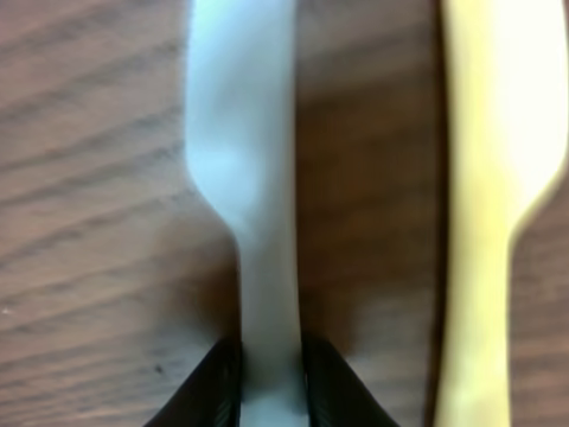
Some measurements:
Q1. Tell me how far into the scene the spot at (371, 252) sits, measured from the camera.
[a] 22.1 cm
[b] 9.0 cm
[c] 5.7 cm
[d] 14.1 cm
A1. [b] 9.0 cm

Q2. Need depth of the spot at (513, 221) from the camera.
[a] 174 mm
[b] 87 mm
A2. [b] 87 mm

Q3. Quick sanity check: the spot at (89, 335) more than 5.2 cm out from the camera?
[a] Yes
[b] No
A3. [a] Yes

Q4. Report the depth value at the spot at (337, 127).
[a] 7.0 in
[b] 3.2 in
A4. [b] 3.2 in

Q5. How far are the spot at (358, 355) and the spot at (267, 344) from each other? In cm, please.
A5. 2.3 cm

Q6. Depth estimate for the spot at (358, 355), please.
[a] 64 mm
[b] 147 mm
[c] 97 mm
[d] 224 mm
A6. [c] 97 mm

